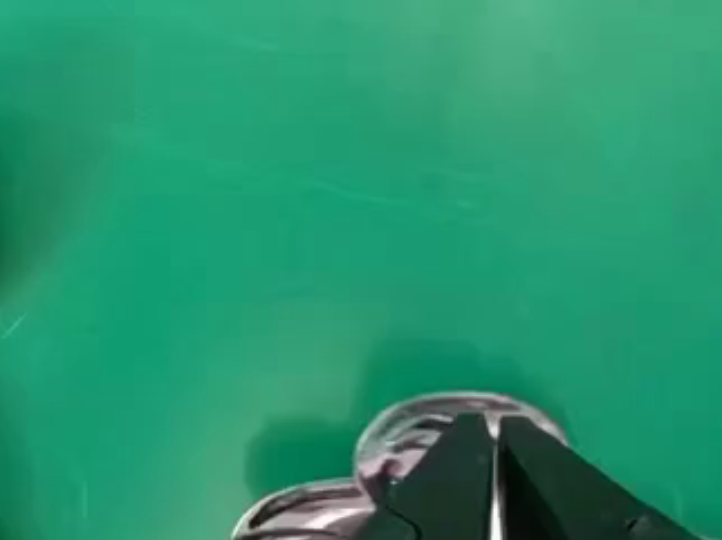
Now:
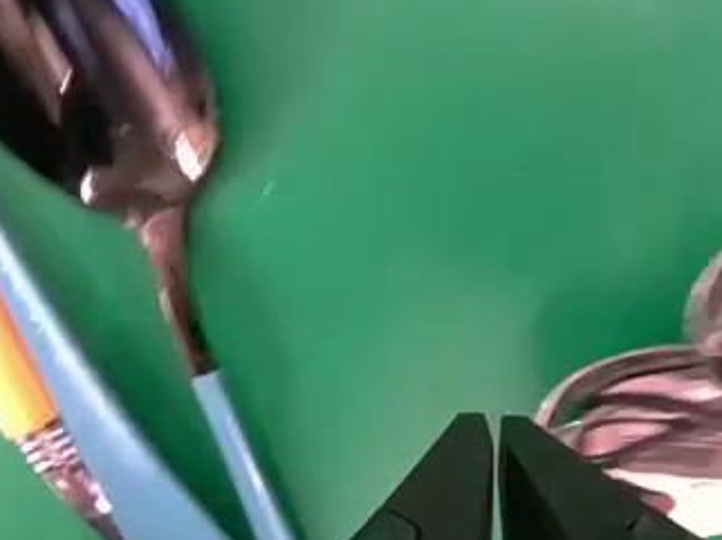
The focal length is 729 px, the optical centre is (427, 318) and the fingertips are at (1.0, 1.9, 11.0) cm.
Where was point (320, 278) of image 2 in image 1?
[59, 401]
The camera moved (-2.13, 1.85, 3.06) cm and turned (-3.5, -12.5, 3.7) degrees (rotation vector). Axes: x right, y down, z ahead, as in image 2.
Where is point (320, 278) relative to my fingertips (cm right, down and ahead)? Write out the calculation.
Same point in image 1: (59, 401)
Lens distortion: small
Without the rotation = (59, 401) rotated by (3.5, 12.5, -3.7) degrees = (247, 368)
Disparity in y = 368 - 278 = 90 px
Pixels from centre = 368 - 318 = 50 px
Depth = (focal length * move down - pixels from centre * move ahead) / disparity = (729 * 1.85 - 50 * 3.06) / 90 = (1348.65 - 153) / 90 = 1195.65 / 90 = 13.3 cm
Right of the camera = (x - centre x) * depth / focal length = (320 - 427) * 13.3 / 729 = -2.0 cm
Down from the camera = (y - centre y) * depth / focal length = (278 - 318) * 13.3 / 729 = -0.7 cm
Offset = (right, down, depth) - fingertips = (-2.0, -0.7, 13.3) - (1.0, 1.9, 11.0) = (-3.0, -2.6, 2.3) cm
Is that point where the fingertips would close? no
